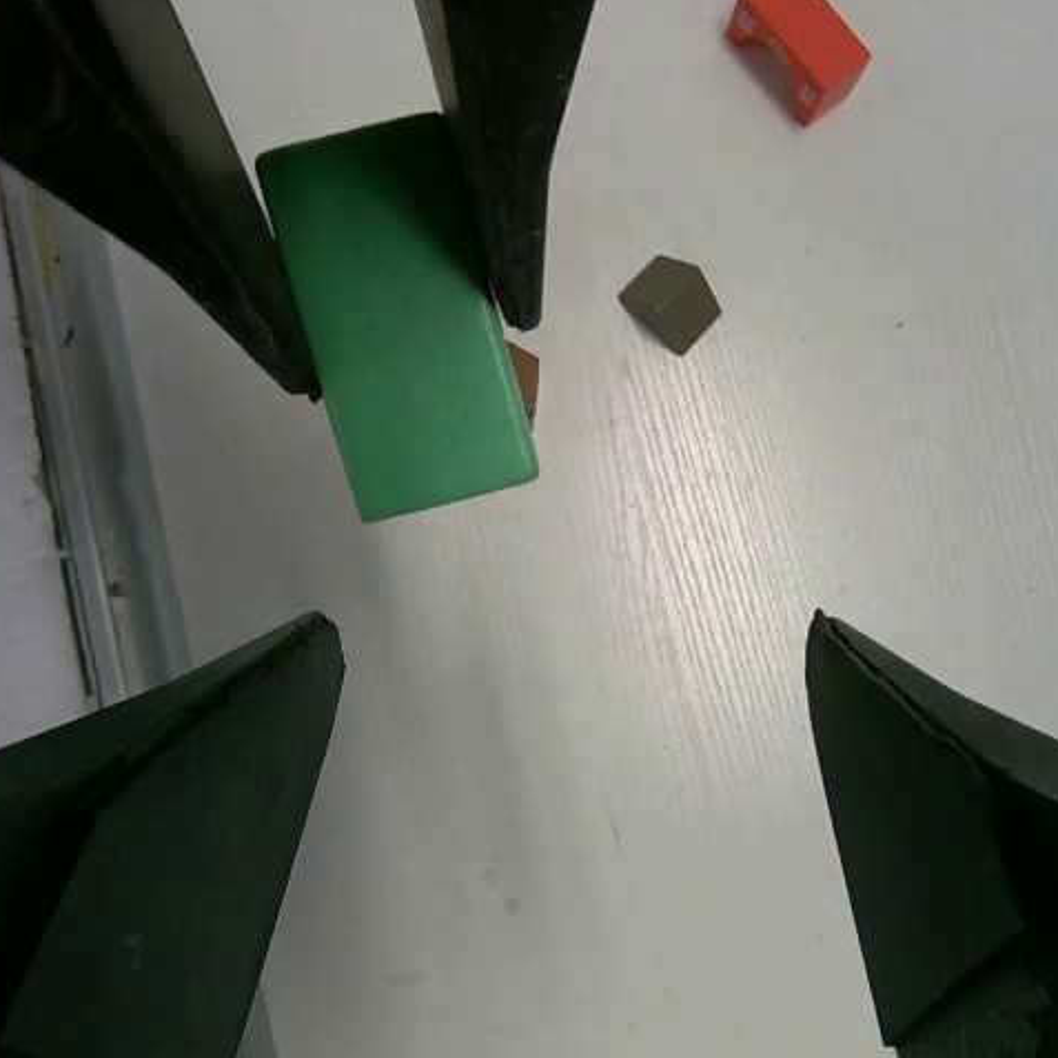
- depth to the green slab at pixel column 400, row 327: 0.13 metres
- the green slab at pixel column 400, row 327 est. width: 0.03 metres
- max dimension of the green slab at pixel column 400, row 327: 0.06 metres
